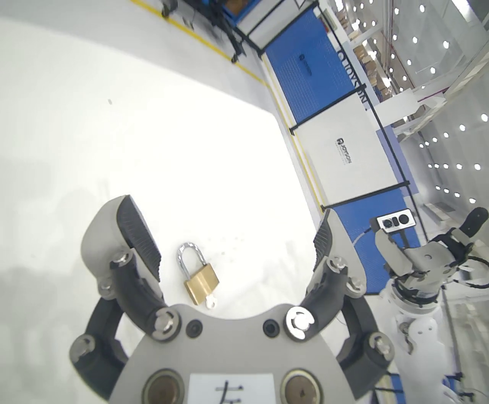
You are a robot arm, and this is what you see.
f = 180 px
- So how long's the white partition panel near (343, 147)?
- around 125.1 cm
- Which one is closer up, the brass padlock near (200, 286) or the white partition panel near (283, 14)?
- the brass padlock
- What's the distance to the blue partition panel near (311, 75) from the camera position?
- around 239.4 cm
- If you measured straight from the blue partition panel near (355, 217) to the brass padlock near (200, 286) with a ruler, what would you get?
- around 291.2 cm
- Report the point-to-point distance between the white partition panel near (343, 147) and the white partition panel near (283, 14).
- around 188.4 cm
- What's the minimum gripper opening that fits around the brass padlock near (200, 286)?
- around 4.3 cm
